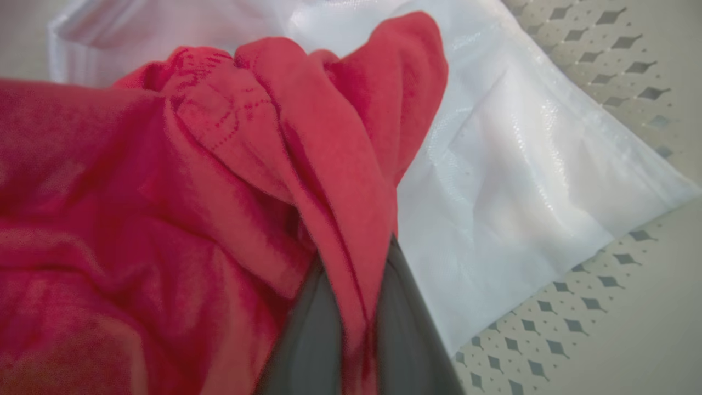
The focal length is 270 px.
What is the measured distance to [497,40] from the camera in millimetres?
134

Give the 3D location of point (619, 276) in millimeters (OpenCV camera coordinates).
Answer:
(114, 38, 108)

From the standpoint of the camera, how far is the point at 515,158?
0.138m

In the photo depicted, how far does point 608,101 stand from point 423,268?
0.123 metres

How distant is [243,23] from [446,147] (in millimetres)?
116

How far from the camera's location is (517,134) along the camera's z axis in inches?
5.39

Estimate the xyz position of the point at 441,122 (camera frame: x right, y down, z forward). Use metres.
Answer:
(0.047, -0.035, 0.139)

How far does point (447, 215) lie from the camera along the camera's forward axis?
0.483 ft

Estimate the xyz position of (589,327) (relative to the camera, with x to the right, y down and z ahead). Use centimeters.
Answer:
(9.9, 5.8, 10.6)

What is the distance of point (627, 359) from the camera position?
0.292 ft

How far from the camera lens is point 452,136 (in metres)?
0.140

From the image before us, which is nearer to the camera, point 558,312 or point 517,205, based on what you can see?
point 558,312

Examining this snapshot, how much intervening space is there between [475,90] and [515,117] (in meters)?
0.025

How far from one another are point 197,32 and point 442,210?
0.473ft

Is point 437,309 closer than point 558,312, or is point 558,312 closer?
point 558,312

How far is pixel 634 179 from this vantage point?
0.119 m

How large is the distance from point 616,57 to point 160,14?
18.7 cm

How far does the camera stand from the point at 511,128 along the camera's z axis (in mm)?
137

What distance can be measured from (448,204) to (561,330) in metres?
0.075

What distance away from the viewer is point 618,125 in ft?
0.401
